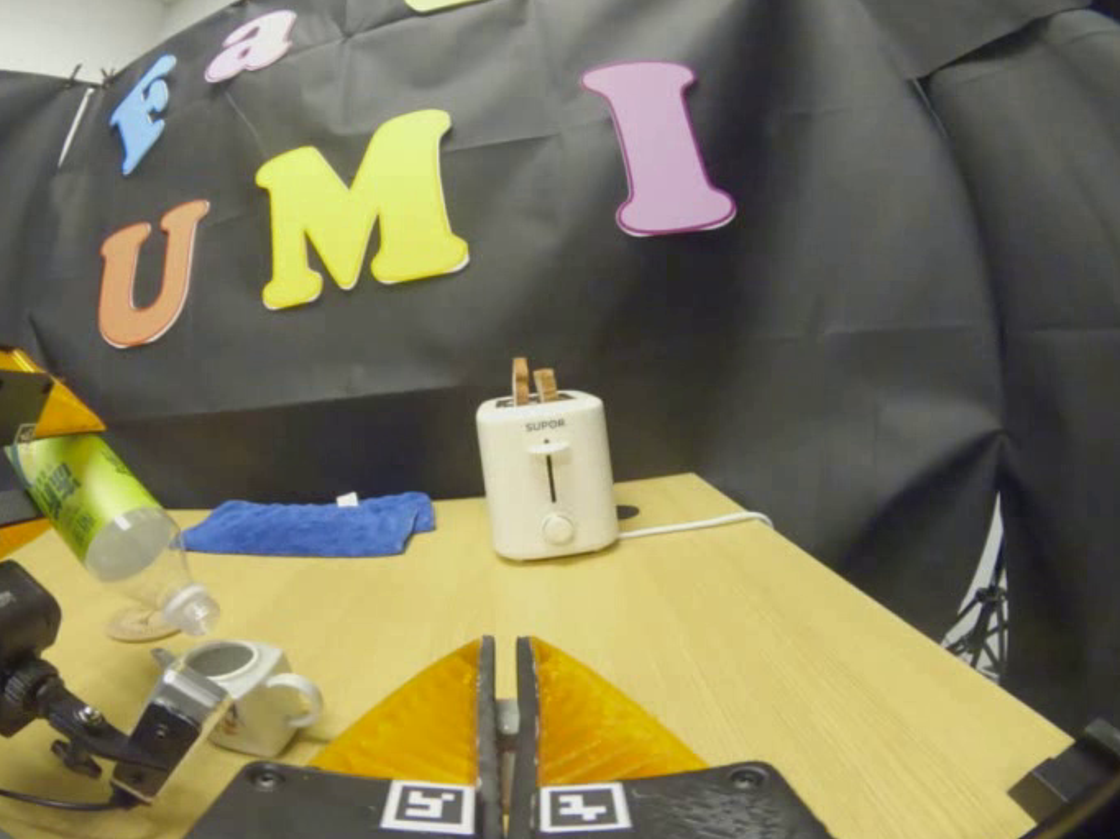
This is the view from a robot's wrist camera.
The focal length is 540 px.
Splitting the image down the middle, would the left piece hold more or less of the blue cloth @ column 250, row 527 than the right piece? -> more
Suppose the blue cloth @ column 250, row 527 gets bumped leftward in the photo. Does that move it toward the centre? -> no
